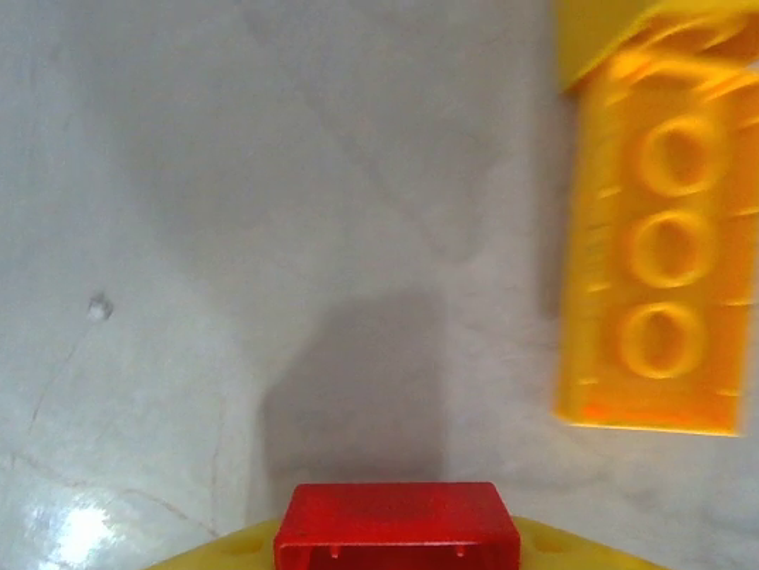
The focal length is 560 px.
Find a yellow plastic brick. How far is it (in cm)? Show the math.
Position in the image: (674, 128)
Edges: (646, 428), (683, 59)
Size in the image = √((683 - 646)² + (428 - 59)²) = 371 px
Actual size ≈ 6.3 cm
Depth = focal length × actual size / size in the image = 560 × 6.3 / 371 = 9.5 cm
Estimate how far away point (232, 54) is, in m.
0.097
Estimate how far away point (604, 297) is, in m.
0.095
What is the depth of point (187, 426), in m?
0.100
